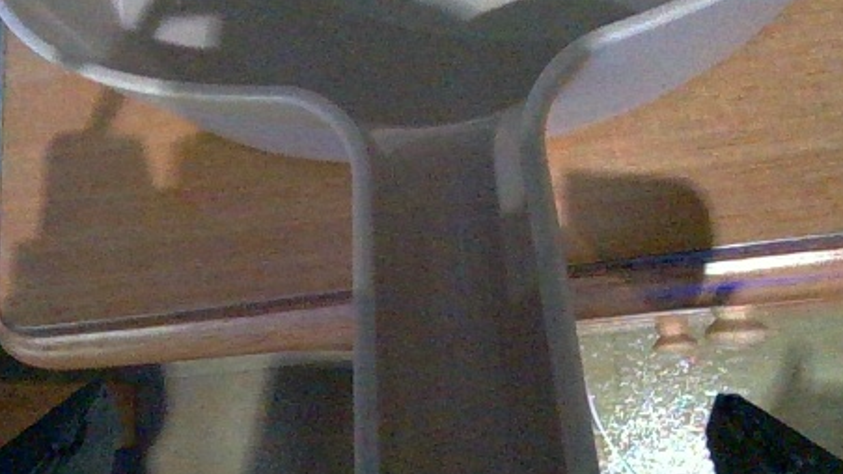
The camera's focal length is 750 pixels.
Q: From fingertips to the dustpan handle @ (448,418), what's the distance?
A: 0.6 cm
